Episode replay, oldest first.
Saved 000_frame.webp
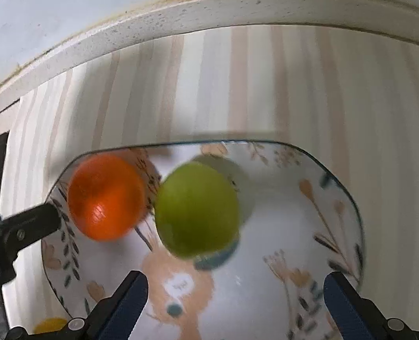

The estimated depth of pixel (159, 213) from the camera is 14.3 cm.
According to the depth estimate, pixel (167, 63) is 22.9 cm from the camera.
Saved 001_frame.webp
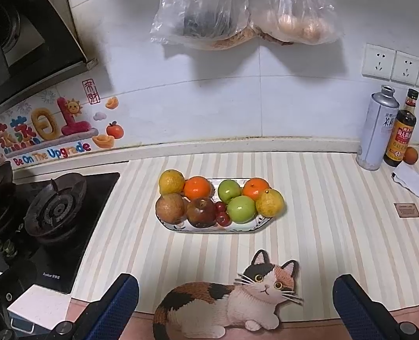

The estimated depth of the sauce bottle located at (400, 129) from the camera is 50.7 cm.
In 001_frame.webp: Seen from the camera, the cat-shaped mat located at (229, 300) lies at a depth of 39.3 cm.
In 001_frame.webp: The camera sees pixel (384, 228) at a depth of 44.0 cm.
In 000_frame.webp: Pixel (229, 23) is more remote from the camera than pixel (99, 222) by 6.5 cm.
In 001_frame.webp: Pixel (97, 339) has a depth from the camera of 6.8 cm.
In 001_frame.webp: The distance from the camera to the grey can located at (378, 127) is 50.1 cm.
